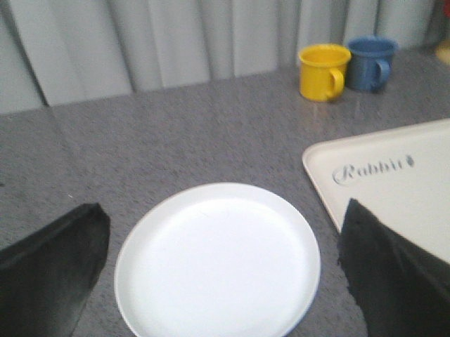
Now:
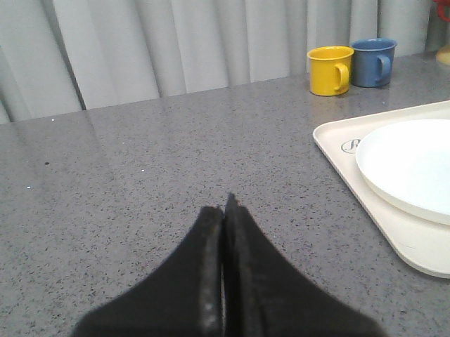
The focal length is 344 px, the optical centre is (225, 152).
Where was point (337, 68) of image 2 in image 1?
[331, 74]
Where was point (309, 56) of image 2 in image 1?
[300, 56]
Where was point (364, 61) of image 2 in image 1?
[360, 63]
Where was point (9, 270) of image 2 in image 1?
out of view
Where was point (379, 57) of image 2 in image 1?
[377, 62]
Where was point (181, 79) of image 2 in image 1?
[157, 72]
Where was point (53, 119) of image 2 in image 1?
[9, 119]
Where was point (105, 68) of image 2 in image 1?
[69, 60]
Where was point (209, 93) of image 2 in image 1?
[188, 88]
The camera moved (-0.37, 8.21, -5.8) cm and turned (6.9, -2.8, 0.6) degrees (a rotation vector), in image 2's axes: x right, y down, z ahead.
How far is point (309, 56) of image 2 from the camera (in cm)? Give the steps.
Match in image 1: (300, 56)
Lens distortion: small
Corrected for the turn = (300, 56) rotated by (-6.9, 2.8, -0.6) degrees = (315, 98)
Parallax in y = 98 − 56 = 42 px
Pixels from centre = 98 − 152 = -54 px
Depth = (focal length × move down − pixels from centre × move ahead) ÷ parallax = (344 × 8.21 − (-54) × (-5.8)) ÷ 42 = (2824.24 − 313.2) ÷ 42 = 2511.04 ÷ 42 = 59.8 cm
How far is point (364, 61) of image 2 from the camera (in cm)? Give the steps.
Match in image 1: (360, 63)
Lens distortion: small
Corrected for the turn = (360, 63) rotated by (-6.9, 2.8, -0.6) degrees = (376, 103)
Parallax in y = 103 − 61 = 42 px
Pixels from centre = 103 − 152 = -49 px
Depth = (focal length × move down − pixels from centre × move ahead) ÷ parallax = (344 × 8.21 − (-49) × (-5.8)) ÷ 42 = (2824.24 − 284.2) ÷ 42 = 2540.04 ÷ 42 = 60.5 cm
